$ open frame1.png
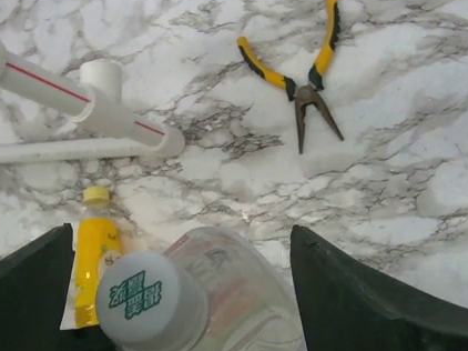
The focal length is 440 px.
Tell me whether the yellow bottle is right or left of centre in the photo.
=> left
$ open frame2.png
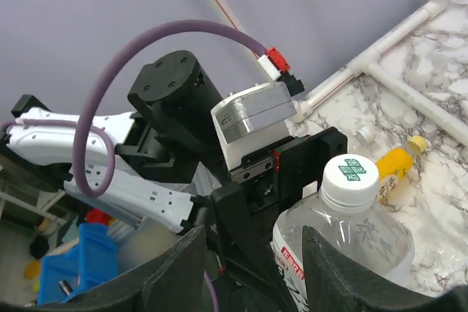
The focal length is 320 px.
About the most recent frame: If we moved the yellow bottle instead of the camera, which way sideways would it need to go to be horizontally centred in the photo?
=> left
